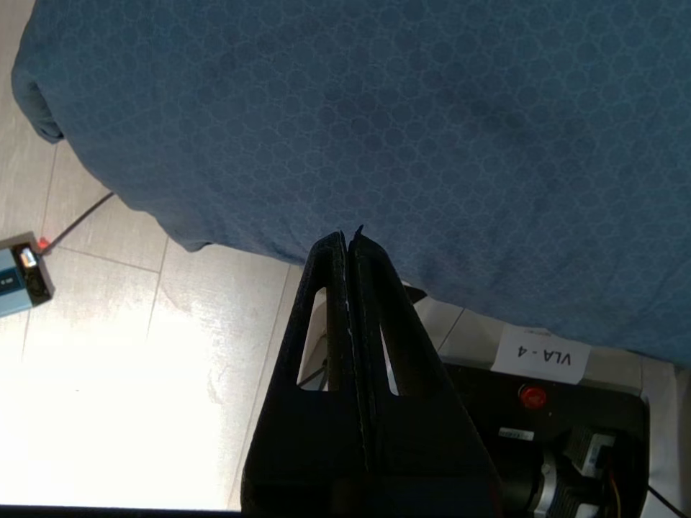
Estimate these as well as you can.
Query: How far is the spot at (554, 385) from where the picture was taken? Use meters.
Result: 0.546
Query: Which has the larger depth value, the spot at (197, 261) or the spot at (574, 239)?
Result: spot at (197, 261)
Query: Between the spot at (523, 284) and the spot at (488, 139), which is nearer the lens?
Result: spot at (488, 139)
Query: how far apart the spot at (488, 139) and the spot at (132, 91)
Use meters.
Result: 0.138
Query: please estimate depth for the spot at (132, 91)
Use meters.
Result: 0.182
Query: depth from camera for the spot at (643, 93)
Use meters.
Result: 0.166
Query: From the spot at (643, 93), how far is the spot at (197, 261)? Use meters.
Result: 0.632
